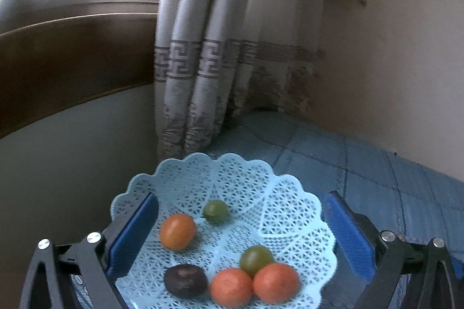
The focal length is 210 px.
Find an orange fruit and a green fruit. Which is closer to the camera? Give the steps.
Orange fruit: at (275, 283), depth ≈ 13.2 cm
Green fruit: at (216, 210), depth ≈ 22.1 cm
Depths: 13.2 < 22.1
Closer to the camera: orange fruit
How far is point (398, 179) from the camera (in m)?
0.342
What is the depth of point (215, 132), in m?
0.369
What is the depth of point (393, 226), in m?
0.236
